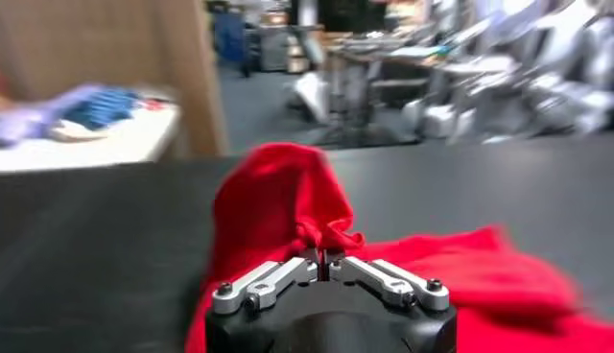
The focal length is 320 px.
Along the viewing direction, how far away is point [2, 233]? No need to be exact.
about 42 cm
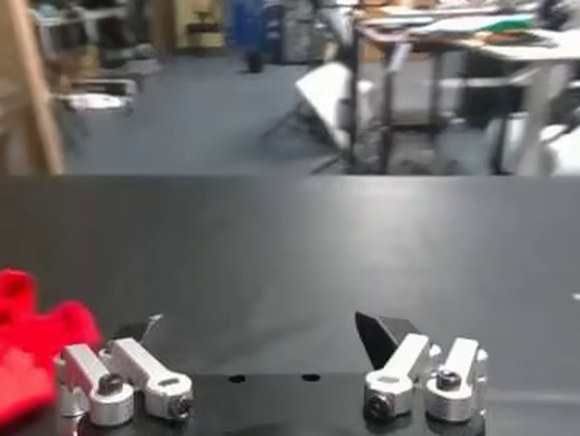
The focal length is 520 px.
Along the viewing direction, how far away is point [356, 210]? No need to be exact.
about 54 cm
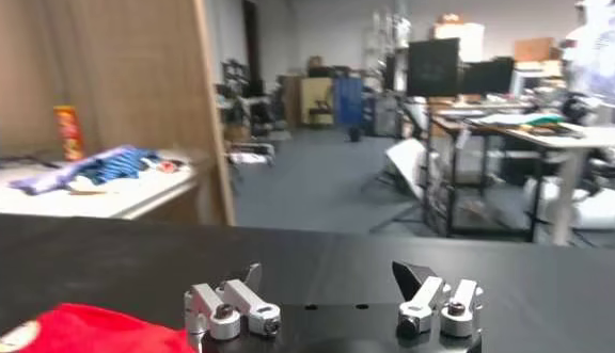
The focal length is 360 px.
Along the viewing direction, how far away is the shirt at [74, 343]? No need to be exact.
about 33 cm
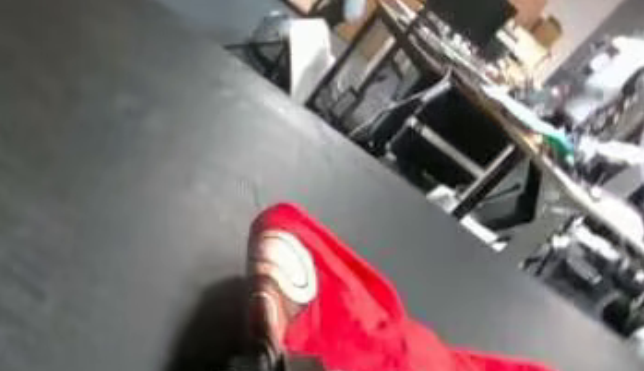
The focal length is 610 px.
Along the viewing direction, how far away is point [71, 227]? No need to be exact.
about 24 cm
